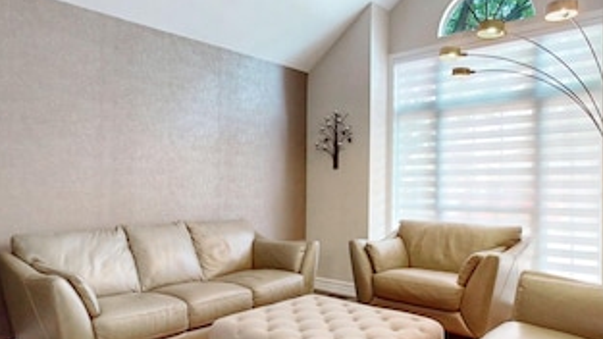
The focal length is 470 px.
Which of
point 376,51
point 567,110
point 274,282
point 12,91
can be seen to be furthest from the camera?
point 376,51

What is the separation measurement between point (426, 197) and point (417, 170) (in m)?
0.28

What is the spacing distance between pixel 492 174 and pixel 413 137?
0.83 m

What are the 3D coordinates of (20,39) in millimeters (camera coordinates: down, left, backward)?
(-838, 1827, -2908)

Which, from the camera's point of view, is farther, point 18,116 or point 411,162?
point 411,162

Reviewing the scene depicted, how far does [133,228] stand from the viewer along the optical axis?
11.0 ft

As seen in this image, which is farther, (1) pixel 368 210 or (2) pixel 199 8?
(1) pixel 368 210

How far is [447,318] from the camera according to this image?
3.34 meters

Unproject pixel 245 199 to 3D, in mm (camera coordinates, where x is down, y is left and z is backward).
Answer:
(293, 565, -4525)

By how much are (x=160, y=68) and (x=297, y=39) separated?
1500 millimetres

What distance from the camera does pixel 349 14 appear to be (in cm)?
476

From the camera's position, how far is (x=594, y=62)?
158 inches

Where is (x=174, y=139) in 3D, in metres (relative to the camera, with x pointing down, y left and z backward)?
(-0.25, 1.08, -3.87)

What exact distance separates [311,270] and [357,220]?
3.64 feet

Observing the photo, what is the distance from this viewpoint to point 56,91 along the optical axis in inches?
122

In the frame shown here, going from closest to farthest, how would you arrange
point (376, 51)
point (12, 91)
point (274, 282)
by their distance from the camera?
point (12, 91) → point (274, 282) → point (376, 51)

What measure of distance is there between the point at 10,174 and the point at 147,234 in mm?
992

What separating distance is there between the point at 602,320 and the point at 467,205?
2346 mm

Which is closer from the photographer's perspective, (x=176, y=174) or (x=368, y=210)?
(x=176, y=174)

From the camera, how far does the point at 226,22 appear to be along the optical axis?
13.3ft

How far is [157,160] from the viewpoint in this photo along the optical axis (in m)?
3.73

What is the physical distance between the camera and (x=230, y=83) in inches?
172

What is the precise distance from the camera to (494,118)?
14.5 ft
